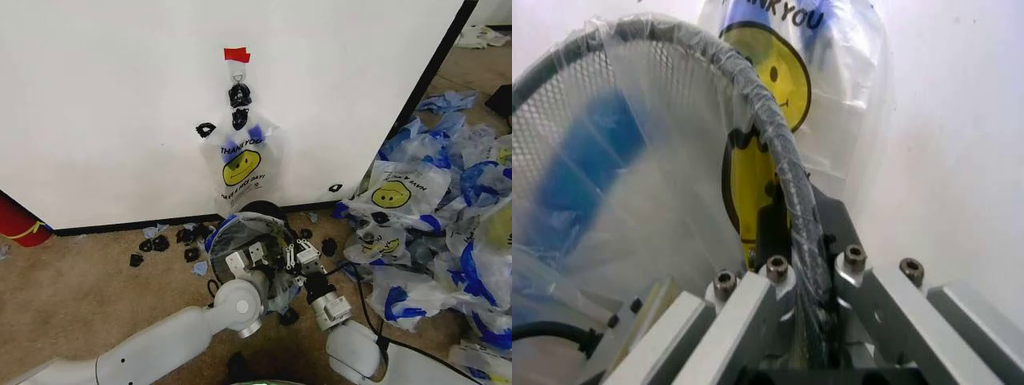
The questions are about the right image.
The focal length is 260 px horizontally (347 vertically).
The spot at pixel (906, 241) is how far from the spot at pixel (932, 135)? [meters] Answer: 0.122 meters
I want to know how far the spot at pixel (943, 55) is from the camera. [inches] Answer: 13.4 inches
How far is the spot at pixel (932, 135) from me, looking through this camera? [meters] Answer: 0.357 meters
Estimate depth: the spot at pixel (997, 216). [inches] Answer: 14.0 inches
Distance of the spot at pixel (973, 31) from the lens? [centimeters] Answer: 32.6 centimeters
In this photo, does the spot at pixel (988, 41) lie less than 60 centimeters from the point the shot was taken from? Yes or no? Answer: Yes
